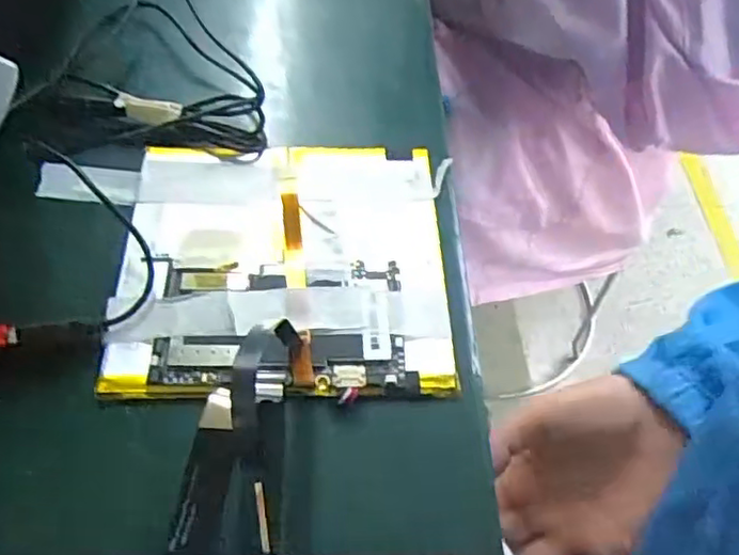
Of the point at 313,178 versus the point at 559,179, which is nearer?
the point at 313,178

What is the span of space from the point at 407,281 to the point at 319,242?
0.133ft

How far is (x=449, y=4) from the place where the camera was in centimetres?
62.4

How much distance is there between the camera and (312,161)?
12.35 inches

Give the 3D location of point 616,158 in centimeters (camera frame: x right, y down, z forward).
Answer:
(23.0, -11.1, 64.7)

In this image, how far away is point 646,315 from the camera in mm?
1215

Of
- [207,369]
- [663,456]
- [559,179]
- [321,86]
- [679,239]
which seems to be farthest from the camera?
[679,239]

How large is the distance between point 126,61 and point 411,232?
0.21 m

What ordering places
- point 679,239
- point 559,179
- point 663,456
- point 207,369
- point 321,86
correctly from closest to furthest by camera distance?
point 207,369 < point 663,456 < point 321,86 < point 559,179 < point 679,239

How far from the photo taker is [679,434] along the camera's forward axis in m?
0.29

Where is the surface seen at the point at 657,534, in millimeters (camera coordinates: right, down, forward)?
(119, 106, 287)

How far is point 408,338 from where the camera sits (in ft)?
0.86

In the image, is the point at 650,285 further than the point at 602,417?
Yes

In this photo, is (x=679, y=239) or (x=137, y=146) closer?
(x=137, y=146)

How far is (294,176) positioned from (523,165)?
14.01 inches

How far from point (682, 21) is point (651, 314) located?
855 mm

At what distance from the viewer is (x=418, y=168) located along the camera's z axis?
316mm

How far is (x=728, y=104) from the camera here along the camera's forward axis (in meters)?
0.47

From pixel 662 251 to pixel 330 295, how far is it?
1141mm

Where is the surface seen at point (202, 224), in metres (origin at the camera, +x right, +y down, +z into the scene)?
(-0.070, -0.022, 0.293)

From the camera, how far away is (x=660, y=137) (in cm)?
51.2

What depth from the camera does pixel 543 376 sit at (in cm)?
111.2

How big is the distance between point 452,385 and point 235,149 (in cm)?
14.8
